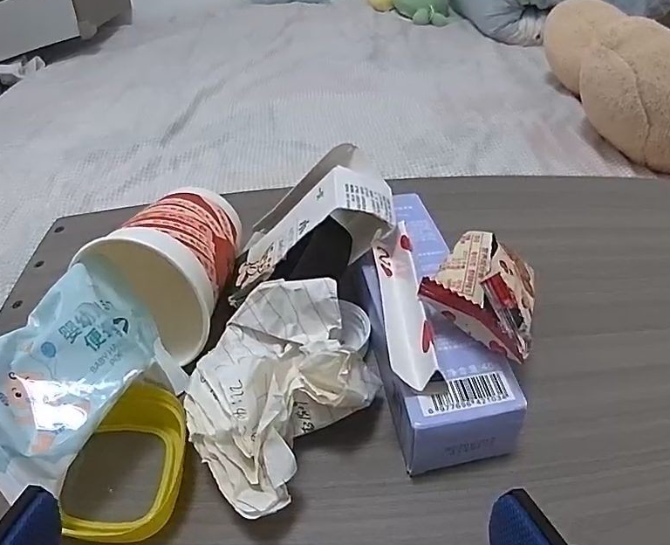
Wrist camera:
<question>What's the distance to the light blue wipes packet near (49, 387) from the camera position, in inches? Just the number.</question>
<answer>6.9</answer>
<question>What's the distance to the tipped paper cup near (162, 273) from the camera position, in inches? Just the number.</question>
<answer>8.4</answer>
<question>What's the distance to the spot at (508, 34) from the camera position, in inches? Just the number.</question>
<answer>41.2</answer>
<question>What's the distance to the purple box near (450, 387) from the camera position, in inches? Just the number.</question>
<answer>7.3</answer>
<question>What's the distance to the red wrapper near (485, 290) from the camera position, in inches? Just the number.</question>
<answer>7.0</answer>
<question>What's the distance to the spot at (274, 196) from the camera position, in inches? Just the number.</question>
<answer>14.3</answer>
